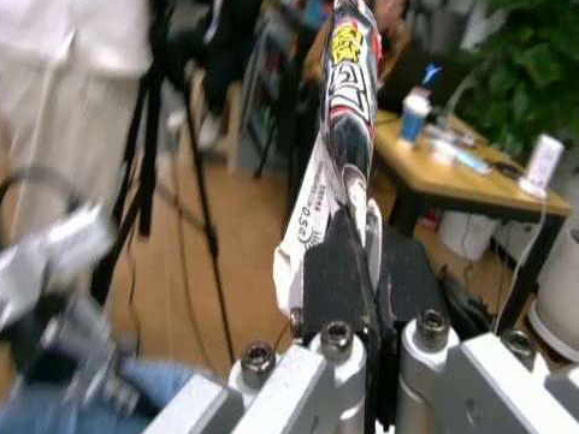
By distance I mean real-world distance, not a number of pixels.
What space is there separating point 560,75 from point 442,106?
36.30 inches

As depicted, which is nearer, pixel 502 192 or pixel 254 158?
pixel 502 192

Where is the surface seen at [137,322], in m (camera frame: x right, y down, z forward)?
(-0.567, 0.298, 1.505)

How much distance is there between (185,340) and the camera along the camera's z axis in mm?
1505

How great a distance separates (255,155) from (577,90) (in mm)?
2036

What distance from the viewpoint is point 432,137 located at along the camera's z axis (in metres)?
1.558

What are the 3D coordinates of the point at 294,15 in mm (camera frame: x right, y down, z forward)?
(41, -1067, 2769)

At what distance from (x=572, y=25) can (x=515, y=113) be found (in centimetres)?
47.0

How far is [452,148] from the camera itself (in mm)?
1401

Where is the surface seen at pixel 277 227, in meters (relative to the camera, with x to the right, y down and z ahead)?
(-0.063, 0.045, 2.264)

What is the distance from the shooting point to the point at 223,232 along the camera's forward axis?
2.086 meters

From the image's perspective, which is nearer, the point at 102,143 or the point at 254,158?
the point at 102,143

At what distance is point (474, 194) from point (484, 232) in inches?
57.10

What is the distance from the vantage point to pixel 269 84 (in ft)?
9.645

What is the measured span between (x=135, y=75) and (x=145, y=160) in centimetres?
20.3

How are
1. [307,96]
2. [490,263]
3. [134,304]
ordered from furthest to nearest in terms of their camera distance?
[490,263]
[307,96]
[134,304]

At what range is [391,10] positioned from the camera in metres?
1.899

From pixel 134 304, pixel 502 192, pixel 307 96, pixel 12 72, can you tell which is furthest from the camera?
pixel 307 96

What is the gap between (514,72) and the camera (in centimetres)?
221.3

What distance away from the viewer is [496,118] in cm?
225.4

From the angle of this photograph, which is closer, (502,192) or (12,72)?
(12,72)

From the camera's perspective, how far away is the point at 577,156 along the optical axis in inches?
94.95

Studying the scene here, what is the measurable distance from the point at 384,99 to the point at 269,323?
2.825 feet
